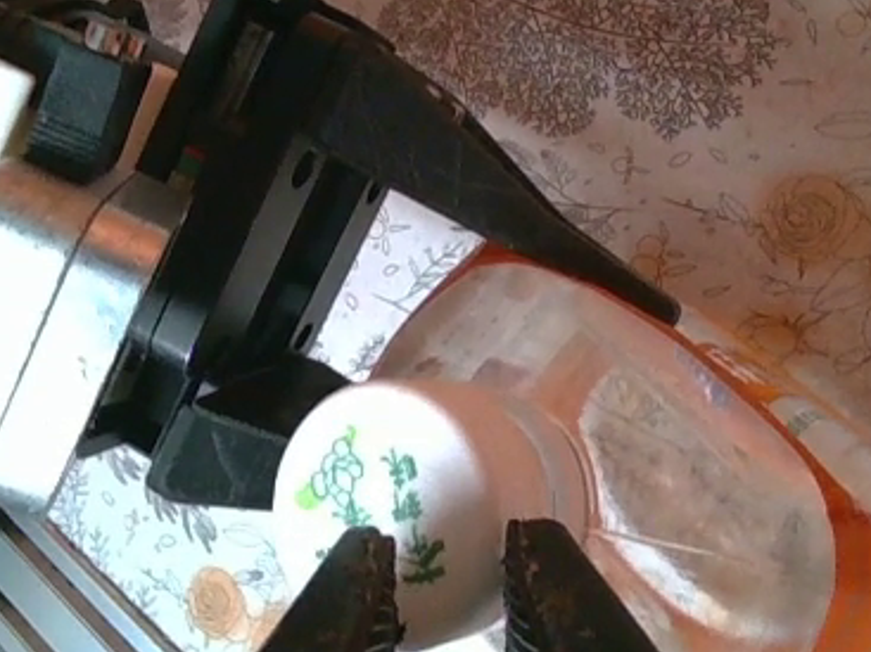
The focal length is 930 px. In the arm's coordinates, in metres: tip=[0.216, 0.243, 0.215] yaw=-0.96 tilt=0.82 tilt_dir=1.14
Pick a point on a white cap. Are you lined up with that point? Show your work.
White cap: at (435, 463)
Going straight down, the gripper lands at: (450, 566)
Error right in the image ≈ -0.001 m
Error up in the image ≈ 0.011 m
Image right, in the arm's axes = (cos(yaw), sin(yaw)) = (cos(-0.96), sin(-0.96)) = (0.574, -0.819)
Image up, in the arm's axes = (-sin(yaw), cos(yaw)) = (0.819, 0.574)
Move = error right * image right + error up * image up = -0.001 * (0.574, -0.819) + 0.011 * (0.819, 0.574) = (0.008, 0.007) m
Goal = tip + move = (0.216, 0.243) + (0.008, 0.007) = (0.224, 0.250) m
Length of the move = sqrt(0.008^2 + 0.007^2) = 0.011 m
Lined up (within 0.02 m)? 0.011 < 0.02, so yes
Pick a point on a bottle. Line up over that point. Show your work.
Bottle: at (751, 532)
Going straight down, the gripper lands at: (450, 566)
Error right in the image ≈ 0.019 m
Error up in the image ≈ 0.000 m
Image right, in the arm's axes = (cos(yaw), sin(yaw)) = (cos(-0.96), sin(-0.96)) = (0.574, -0.819)
Image up, in the arm's axes = (-sin(yaw), cos(yaw)) = (0.819, 0.574)
Move = error right * image right + error up * image up = 0.019 * (0.574, -0.819) + 0.000 * (0.819, 0.574) = (0.011, -0.016) m
Goal = tip + move = (0.216, 0.243) + (0.011, -0.016) = (0.227, 0.227) m
Length of the move = sqrt(0.011^2 + (-0.016)^2) = 0.019 m
Lined up before the move (within 0.02 m)? 0.019 < 0.02, so yes
